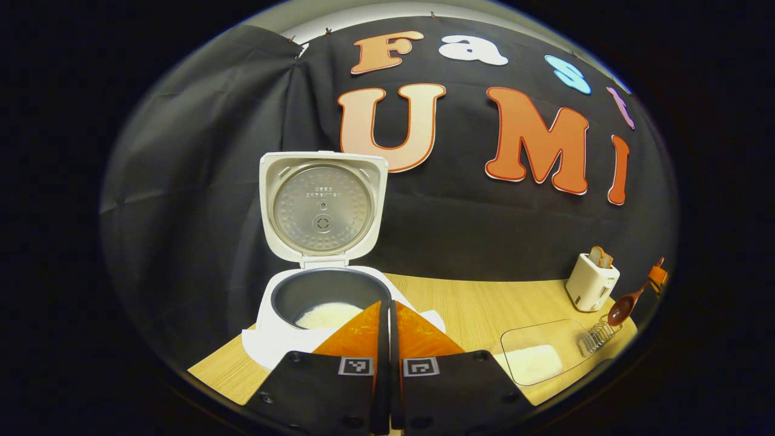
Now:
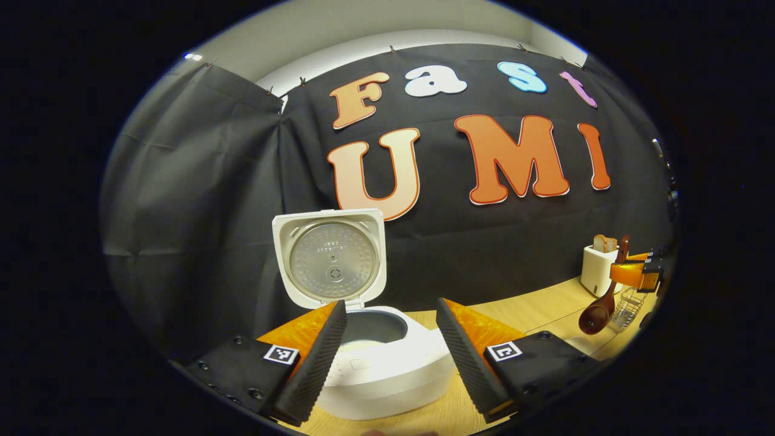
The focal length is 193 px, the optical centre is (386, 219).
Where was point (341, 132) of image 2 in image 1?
[358, 77]
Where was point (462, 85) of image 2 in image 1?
[503, 60]
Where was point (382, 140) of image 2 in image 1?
[403, 91]
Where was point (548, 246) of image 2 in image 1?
[548, 240]
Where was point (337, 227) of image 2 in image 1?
[334, 172]
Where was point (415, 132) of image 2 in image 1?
[441, 89]
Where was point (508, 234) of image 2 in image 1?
[514, 216]
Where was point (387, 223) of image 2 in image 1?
[391, 175]
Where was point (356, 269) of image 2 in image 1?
[347, 221]
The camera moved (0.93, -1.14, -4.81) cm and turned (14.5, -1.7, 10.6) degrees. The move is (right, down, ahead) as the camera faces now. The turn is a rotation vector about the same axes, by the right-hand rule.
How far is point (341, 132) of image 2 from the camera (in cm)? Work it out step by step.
In image 1: (358, 77)
Lens distortion: too large to triangulate
Depth ≈ 65.3 cm
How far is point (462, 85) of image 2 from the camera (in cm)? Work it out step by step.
In image 1: (503, 60)
Lens distortion: too large to triangulate
Depth ≈ 47.5 cm
